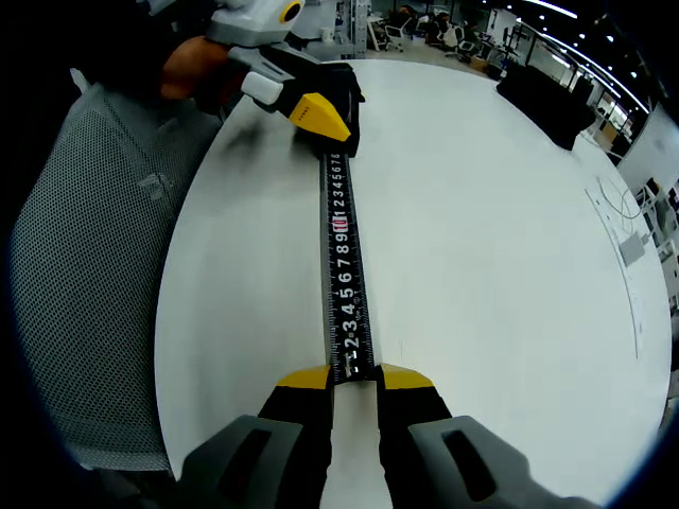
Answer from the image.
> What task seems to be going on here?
A measuring tape is being pulled out or held straight over a table using two grippers.
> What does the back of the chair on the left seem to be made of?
Grey mesh fabric
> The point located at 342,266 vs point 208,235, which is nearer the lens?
The point located at 342,266
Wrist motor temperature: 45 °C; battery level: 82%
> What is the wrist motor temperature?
The wrist motor temperature is 45 °C.
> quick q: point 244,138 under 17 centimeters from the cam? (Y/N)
N
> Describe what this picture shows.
A gripper with yellow-tipped jaws is at the end of a black measuring tape with white numbers on a white table, while another yellow-tipped device is at the tape's far end, with an office in the background.
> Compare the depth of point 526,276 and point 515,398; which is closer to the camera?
Point 515,398
